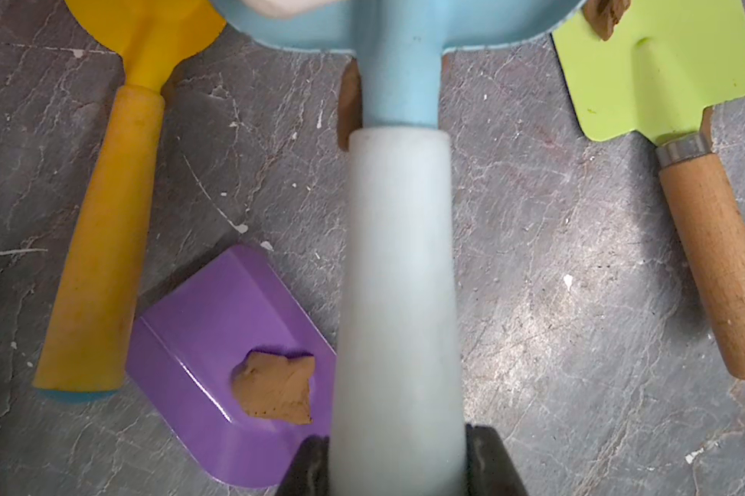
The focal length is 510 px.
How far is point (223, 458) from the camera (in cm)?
20.7
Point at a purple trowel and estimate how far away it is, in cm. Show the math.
Pixel: (228, 313)
Edges: (171, 427), (311, 322)
Size in pixels = √((311 − 171)² + (427 − 322)²) = 175 px
True size ≈ 6.7 cm
Distance = focal length × true size ÷ size in pixels = 510 × 6.7 ÷ 175 = 19.5 cm
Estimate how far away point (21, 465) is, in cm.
21.2
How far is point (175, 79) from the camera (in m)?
0.210
